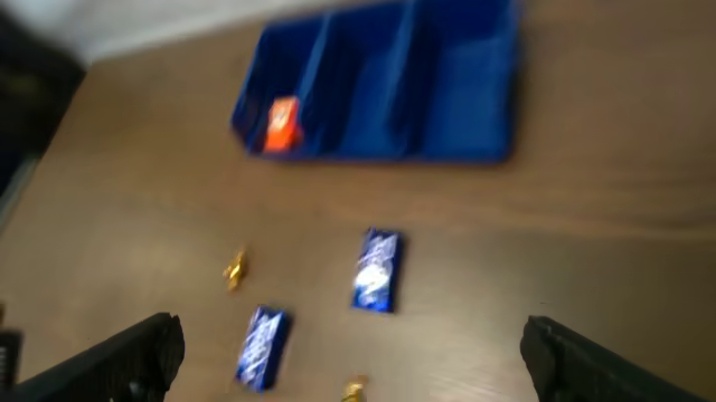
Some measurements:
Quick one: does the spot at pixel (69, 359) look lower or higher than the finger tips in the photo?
Lower
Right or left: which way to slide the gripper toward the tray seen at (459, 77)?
Right
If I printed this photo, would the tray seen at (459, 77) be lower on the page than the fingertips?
No
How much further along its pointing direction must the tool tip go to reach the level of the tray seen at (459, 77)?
339 mm
